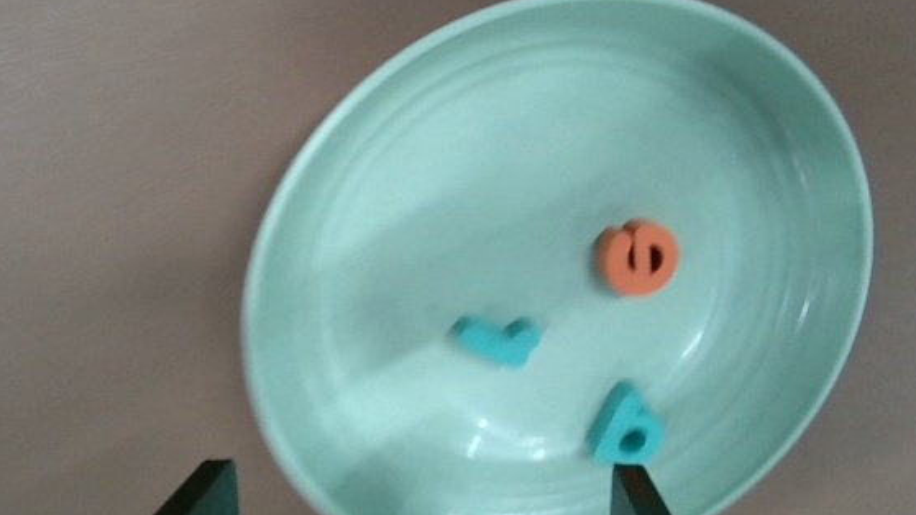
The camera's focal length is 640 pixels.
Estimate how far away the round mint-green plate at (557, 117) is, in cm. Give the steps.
True size ≈ 19.4 cm
Edges: (256, 413), (856, 151)
Apparent size = √((856 − 256)² + (413 − 151)²) = 655 px
Distance = focal length × true size ÷ apparent size = 640 × 19.4 ÷ 655 = 19.0 cm
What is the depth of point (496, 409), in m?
0.225
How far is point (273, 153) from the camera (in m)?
0.187
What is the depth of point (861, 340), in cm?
25.2
